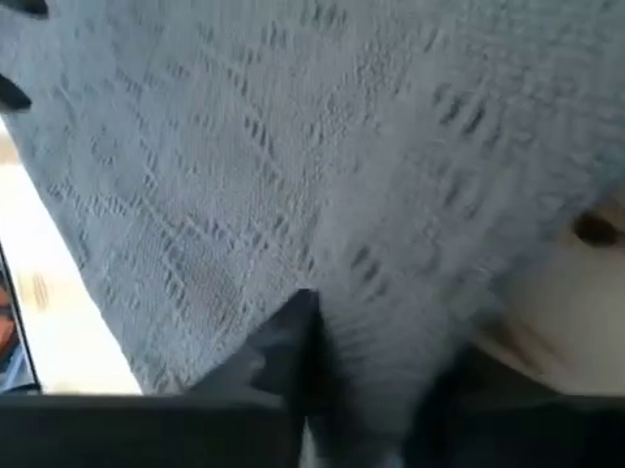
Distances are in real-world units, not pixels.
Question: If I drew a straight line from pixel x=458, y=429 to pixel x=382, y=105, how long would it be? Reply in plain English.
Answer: Somewhere around 8.1 cm.

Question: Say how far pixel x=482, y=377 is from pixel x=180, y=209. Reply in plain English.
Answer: 14.7 cm

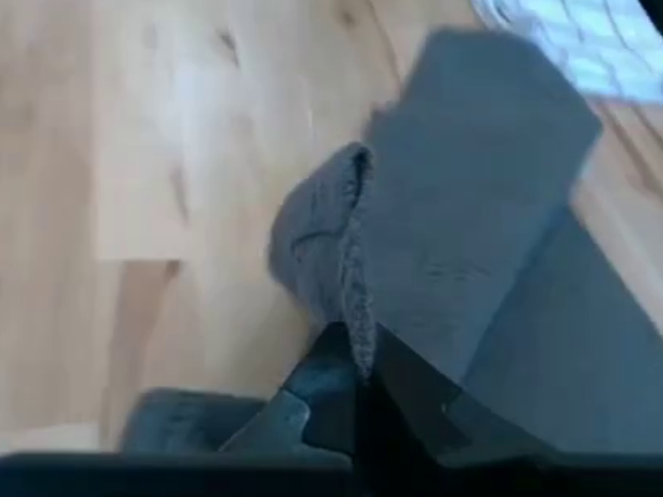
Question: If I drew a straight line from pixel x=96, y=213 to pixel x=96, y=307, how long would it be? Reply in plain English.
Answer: Somewhere around 5.1 cm.

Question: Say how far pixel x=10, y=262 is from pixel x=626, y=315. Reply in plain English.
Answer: 34.9 cm

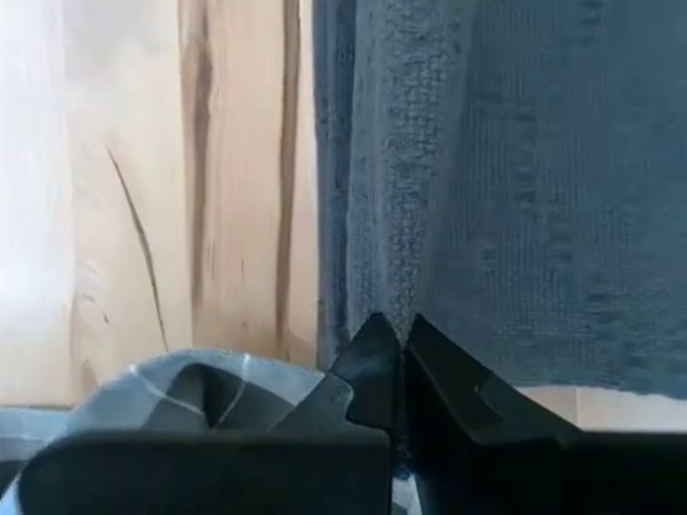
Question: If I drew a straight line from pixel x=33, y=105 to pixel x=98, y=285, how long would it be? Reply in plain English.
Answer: Somewhere around 7.0 cm.

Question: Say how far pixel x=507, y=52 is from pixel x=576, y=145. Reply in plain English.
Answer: 3.6 cm

